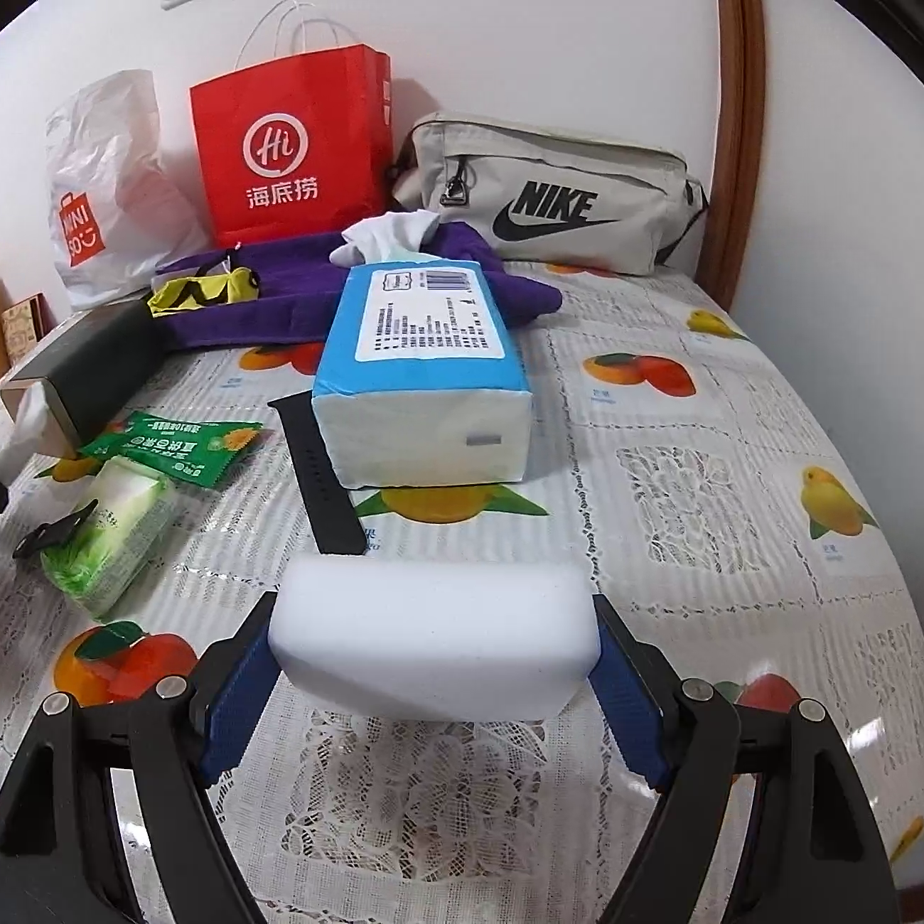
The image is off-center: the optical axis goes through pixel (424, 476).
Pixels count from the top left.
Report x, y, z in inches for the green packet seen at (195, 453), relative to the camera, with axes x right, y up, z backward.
(-5.2, 0.6, -8.5)
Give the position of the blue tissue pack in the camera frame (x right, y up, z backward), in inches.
(-0.2, 1.3, -6.6)
